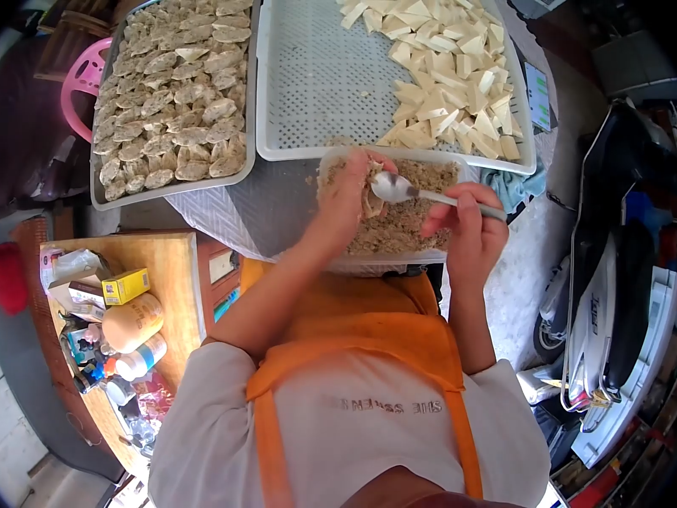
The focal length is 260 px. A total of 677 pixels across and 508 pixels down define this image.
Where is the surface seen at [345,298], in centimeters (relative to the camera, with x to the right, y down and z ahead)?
(1.0, 6.7, 38.5)

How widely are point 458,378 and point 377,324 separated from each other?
4.68 inches

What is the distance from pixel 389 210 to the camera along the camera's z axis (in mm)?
367

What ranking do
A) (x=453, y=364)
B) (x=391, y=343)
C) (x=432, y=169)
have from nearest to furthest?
(x=453, y=364), (x=391, y=343), (x=432, y=169)

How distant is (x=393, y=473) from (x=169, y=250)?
607 millimetres

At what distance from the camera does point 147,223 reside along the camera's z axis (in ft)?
3.305

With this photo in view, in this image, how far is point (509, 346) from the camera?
123.9cm

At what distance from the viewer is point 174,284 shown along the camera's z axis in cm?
53.3

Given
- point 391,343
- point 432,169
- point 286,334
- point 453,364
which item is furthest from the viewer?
point 432,169

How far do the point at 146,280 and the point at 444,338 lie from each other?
645 mm

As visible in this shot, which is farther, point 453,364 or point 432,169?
point 432,169

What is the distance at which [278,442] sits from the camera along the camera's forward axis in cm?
15.3

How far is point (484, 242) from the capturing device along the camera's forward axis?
22.5 centimetres

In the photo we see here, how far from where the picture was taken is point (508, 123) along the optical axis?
33.7 cm

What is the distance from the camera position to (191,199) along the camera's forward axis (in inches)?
14.50

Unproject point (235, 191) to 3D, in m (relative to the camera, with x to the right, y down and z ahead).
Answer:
(-0.159, -0.099, 0.373)

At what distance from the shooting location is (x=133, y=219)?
3.361 ft

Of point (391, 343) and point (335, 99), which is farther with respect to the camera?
point (335, 99)

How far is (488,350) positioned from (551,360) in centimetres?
112.9

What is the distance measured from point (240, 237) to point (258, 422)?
11.23 inches

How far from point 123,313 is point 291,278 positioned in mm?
423

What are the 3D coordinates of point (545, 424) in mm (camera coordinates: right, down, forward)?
(1192, 920, 855)
